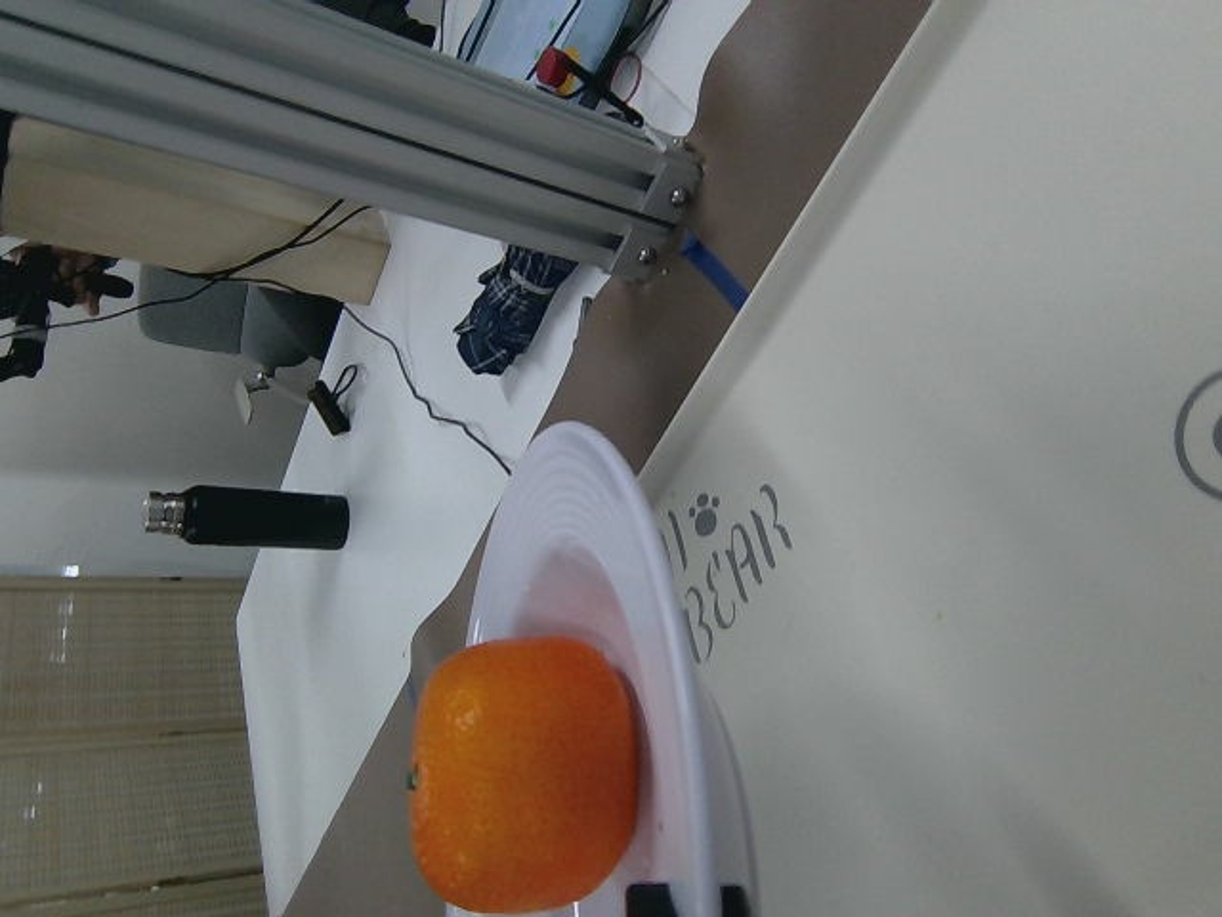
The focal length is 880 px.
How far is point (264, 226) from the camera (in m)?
0.96
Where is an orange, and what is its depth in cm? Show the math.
Position in the image: (524, 755)
Opposite edges: (411, 774), (636, 774)
Size in the image = 636 − 411 = 225 px
Physical size ≈ 5.1 cm
Depth = focal length × physical size / size in the image = 880 × 5.1 / 225 = 19.9 cm
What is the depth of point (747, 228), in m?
0.39
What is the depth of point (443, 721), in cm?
19.8
